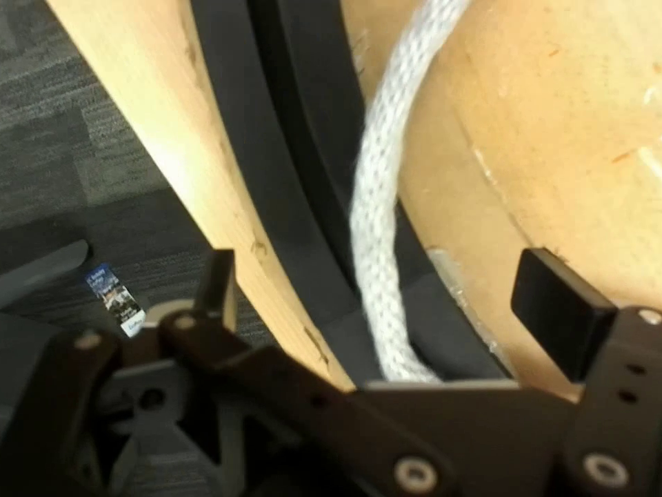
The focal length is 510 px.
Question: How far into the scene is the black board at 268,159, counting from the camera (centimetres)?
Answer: About 22.1 cm from the camera.

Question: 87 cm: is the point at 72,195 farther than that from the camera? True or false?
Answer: true

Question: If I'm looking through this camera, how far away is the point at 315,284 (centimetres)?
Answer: Roughly 23.0 cm.

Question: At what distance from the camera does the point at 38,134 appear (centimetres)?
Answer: Depth: 115.2 cm.

